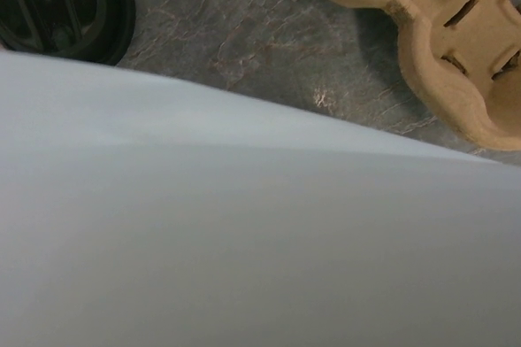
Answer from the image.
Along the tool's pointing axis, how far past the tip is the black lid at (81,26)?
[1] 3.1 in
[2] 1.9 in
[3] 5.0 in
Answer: [3] 5.0 in
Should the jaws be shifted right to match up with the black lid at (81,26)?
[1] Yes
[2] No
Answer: [2] No
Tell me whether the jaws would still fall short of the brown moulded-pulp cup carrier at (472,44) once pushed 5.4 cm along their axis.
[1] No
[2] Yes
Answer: [2] Yes
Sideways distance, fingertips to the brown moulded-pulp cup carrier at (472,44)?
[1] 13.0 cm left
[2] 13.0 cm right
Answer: [2] 13.0 cm right
